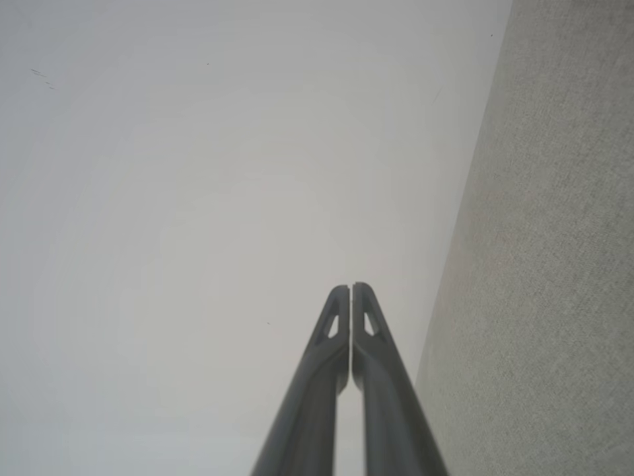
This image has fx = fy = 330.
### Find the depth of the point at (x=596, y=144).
0.158 m

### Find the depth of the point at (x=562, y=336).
0.179 m

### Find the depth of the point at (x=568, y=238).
0.177 m

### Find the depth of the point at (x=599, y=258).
0.154 m

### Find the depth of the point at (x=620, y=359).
0.140 m

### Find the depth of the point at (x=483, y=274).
0.292 m

